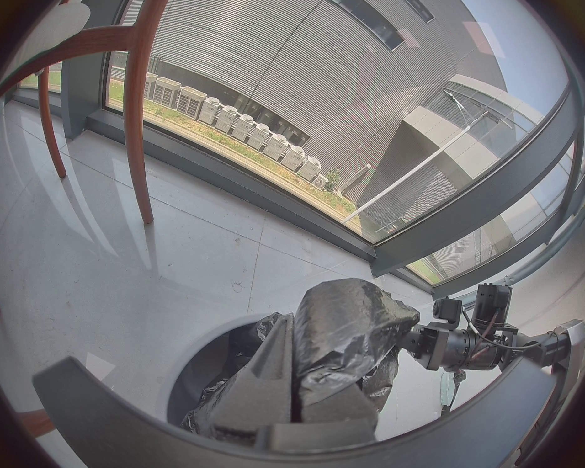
[request] At what distance from the camera does point (x=176, y=343) appear, in cm? Leave out the unit.
[reply] 25.0
[request] From the camera's viewpoint, is point (x=404, y=205) closer in than point (x=379, y=275)?
[reply] yes
[request] Depth-wise, which is further back, point (x=239, y=303) or point (x=438, y=190)?
[reply] point (x=438, y=190)
[request] Give the depth of point (x=154, y=337) relative to the camera. (in cm) Leave out the unit.
[reply] 23.0
[request] Can you tell how far point (x=366, y=134) is from the camera, in cm? Leave out the unit.
[reply] 43.1
